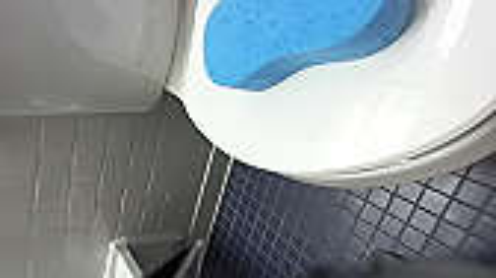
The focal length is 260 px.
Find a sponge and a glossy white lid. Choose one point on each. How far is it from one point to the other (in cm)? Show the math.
Sponge: at (296, 36), depth ≈ 25.9 cm
Glossy white lid: at (355, 125), depth ≈ 26.9 cm
Difference across the image ≈ 10.9 cm
Depth difference = 26.9 - 25.9 = 1.0 cm
Total distance = √(difference across the image² + depth difference²) = √(10.9² + 1.0²) = 10.9 cm
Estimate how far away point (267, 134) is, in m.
0.360
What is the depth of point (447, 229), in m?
0.566
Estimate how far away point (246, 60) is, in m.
0.303
